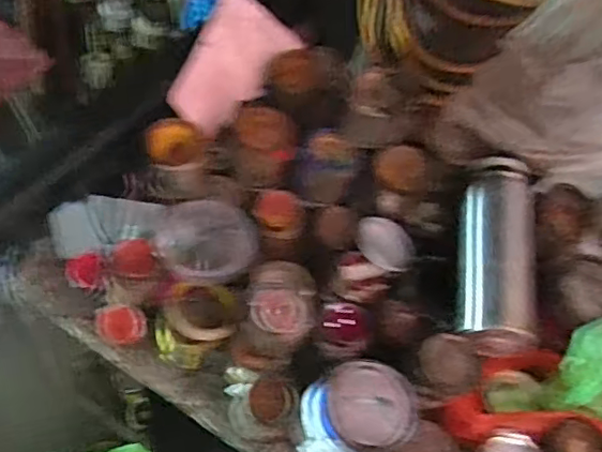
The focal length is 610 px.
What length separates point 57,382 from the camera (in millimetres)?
1266

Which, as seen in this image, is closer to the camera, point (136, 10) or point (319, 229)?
point (319, 229)

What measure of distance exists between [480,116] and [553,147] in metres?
0.110

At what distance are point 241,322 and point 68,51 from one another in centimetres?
103.4

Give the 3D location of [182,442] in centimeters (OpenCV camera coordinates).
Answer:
(-24.9, 45.7, 120.5)

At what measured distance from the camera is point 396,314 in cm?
77.3

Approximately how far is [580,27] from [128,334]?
0.759m

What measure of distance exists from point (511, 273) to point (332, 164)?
0.828 ft

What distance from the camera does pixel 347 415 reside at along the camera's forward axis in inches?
25.05

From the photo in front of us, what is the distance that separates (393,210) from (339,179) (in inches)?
3.32

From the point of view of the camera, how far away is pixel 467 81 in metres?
0.991

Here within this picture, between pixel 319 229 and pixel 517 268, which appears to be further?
pixel 319 229

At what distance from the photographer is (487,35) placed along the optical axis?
1075mm

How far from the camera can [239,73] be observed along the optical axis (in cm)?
86.6

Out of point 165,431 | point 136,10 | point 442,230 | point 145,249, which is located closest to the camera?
point 145,249

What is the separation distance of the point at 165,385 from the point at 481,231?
0.438 m

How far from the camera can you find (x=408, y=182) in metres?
0.844

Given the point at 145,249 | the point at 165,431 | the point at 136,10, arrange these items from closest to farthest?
the point at 145,249, the point at 165,431, the point at 136,10

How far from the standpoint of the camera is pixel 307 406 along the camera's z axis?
2.228 feet

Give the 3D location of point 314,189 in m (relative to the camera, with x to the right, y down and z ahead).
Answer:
(0.011, -0.044, 0.840)

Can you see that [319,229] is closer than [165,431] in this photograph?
Yes

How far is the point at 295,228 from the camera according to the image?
80.6cm

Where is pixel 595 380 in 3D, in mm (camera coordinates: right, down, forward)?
(309, 172, 702)
